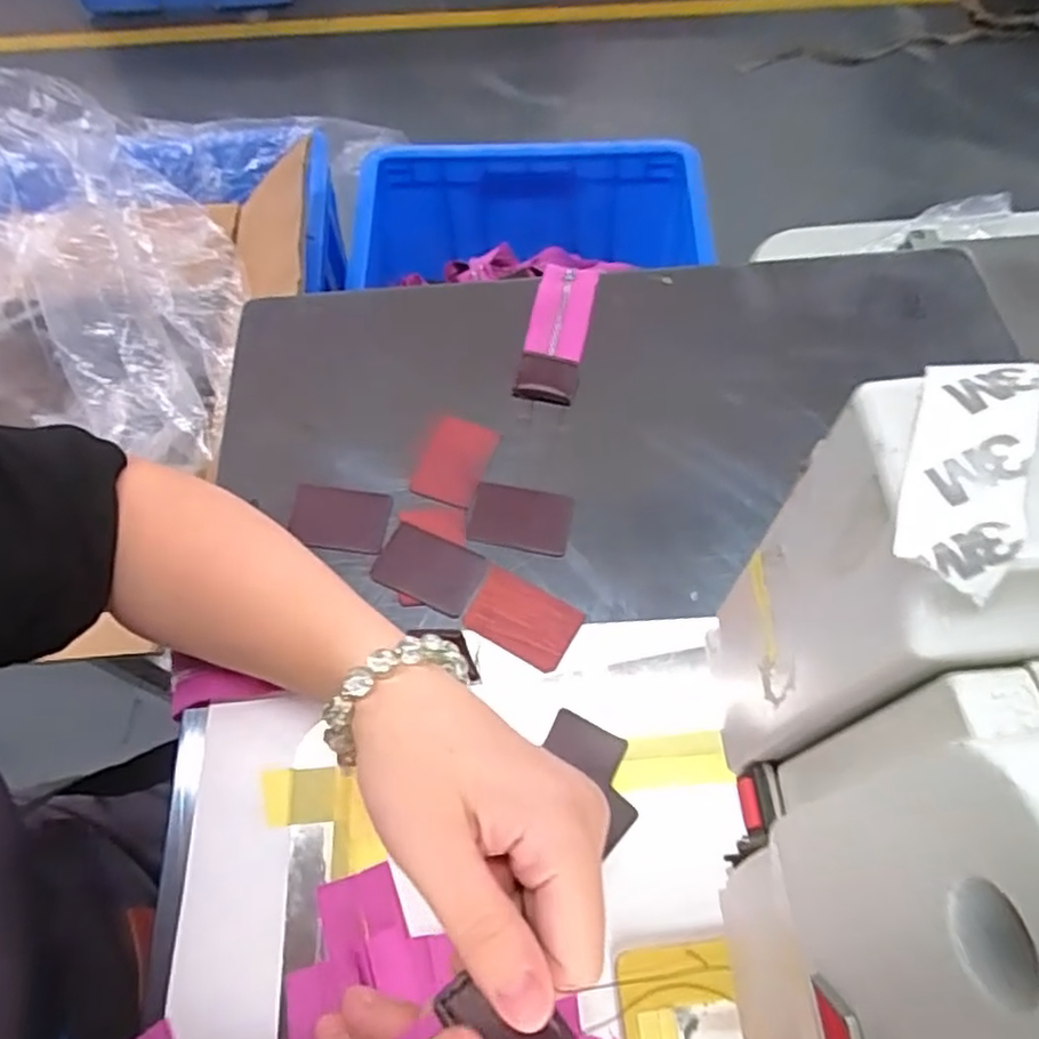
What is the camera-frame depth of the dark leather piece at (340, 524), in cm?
39.2
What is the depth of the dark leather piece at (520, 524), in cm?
38.7
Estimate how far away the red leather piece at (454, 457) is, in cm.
40.5
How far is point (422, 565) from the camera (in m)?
0.370
